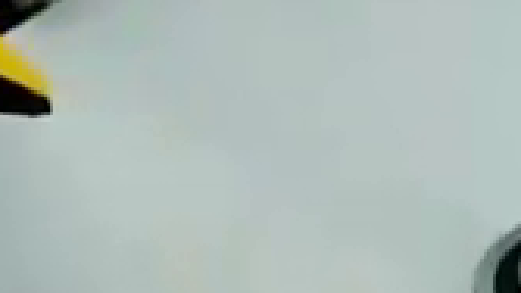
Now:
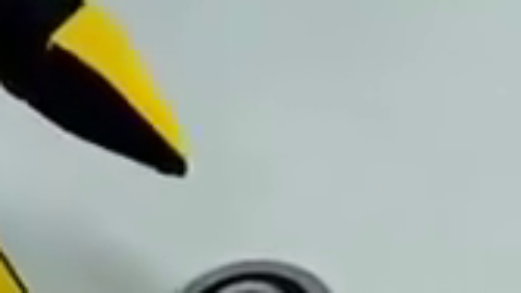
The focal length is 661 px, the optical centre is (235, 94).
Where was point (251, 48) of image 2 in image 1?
[439, 7]
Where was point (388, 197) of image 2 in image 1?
out of view
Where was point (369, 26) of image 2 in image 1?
out of view
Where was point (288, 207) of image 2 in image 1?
out of view
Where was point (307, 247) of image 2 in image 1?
out of view
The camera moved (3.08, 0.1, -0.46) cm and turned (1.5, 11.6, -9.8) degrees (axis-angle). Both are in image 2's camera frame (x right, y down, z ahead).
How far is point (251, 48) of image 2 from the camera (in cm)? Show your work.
Match in image 1: (439, 7)
Lens distortion: too large to triangulate
Depth by eye ≈ 31.2 cm
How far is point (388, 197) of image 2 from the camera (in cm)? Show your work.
Match in image 1: out of view, so can't triangulate
Depth by eye ≈ 20.2 cm
